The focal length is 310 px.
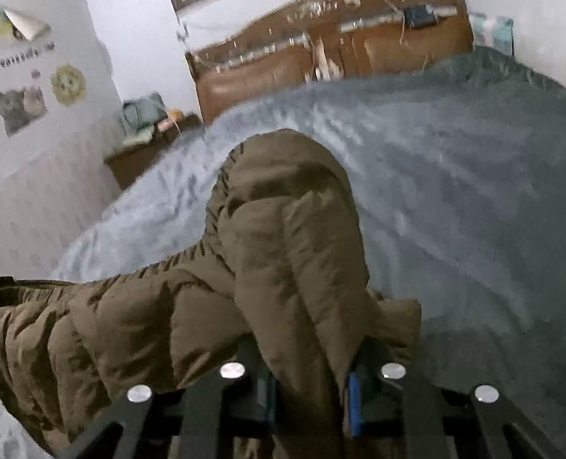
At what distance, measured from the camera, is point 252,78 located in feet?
5.918

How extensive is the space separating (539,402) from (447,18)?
1.987 m

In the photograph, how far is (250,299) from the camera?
101 millimetres

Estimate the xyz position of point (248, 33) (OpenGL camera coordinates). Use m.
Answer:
(-0.252, 1.274, -1.747)

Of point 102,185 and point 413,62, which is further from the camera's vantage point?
point 102,185

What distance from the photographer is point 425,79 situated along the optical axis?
123.3 cm

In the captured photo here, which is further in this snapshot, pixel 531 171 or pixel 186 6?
pixel 186 6

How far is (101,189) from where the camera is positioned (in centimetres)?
205.1

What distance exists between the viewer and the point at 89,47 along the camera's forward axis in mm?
1845

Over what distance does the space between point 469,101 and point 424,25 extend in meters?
0.950

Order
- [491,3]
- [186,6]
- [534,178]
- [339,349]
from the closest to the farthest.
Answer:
1. [339,349]
2. [534,178]
3. [491,3]
4. [186,6]

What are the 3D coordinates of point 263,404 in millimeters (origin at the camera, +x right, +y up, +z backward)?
(-6, -44, -70)

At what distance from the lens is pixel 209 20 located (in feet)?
5.771

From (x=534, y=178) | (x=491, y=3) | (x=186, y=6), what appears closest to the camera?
(x=534, y=178)

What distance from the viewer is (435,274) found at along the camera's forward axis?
15.00 inches

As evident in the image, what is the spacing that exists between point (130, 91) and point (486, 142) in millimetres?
2486

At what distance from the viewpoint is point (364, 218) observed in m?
0.544

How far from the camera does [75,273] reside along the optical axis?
71.8 centimetres

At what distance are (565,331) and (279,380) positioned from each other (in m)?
0.342

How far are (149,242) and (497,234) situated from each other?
741mm

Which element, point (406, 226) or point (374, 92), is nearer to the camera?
point (406, 226)

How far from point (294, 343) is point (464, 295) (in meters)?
0.333

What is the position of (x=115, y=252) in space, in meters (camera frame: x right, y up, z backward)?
(-0.448, -0.059, -0.749)
